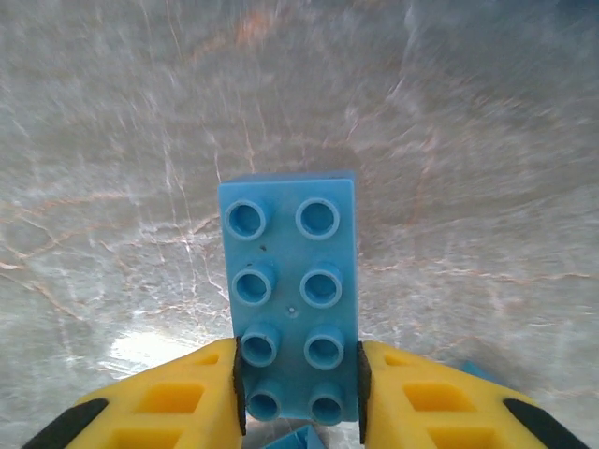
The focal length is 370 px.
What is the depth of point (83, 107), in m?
0.15
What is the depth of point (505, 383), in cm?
15.7
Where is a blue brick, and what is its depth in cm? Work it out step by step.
Location: (287, 224)
Edges: (230, 301), (355, 298)
Size in pixels = √((355 - 230)² + (301 - 298)²) = 125 px
Actual size ≈ 3.0 cm
Distance from the camera = focal length × actual size / size in pixels = 370 × 3.0 / 125 = 8.9 cm
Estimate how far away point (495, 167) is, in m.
0.15
